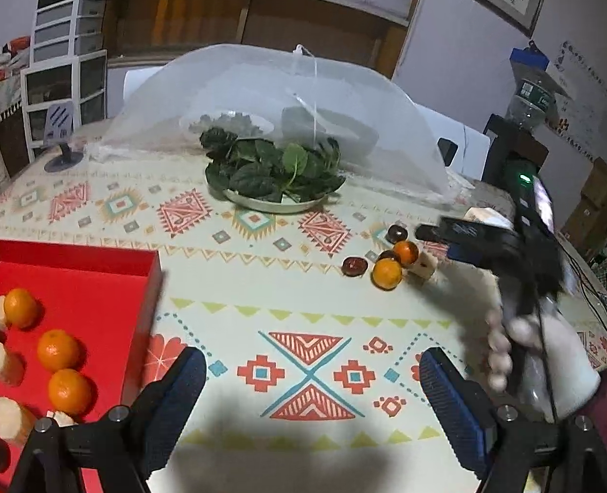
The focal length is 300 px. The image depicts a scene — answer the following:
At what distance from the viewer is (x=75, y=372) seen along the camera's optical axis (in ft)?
0.491

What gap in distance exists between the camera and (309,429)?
18.8 centimetres

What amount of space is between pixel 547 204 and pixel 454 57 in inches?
58.94

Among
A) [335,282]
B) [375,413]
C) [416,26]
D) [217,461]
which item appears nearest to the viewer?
[217,461]

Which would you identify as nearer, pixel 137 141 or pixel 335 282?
pixel 335 282

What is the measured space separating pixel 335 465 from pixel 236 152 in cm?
38.0

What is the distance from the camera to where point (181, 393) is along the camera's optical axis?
0.087m

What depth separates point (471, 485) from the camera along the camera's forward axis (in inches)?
6.20

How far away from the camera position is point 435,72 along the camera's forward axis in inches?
49.16

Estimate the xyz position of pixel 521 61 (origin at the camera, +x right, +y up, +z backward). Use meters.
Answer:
(1.179, 1.062, -1.076)

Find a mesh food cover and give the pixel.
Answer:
(287, 99)

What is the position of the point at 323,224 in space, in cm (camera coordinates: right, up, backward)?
(2.6, 2.9, -39.5)

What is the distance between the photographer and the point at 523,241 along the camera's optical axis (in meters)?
0.192

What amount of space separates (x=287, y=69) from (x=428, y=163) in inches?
12.70

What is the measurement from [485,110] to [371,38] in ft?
2.529

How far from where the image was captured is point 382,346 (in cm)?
26.2

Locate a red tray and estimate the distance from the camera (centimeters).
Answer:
(87, 279), 23.6 centimeters

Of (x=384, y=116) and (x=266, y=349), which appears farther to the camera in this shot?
(x=384, y=116)

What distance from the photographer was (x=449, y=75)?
1253 millimetres
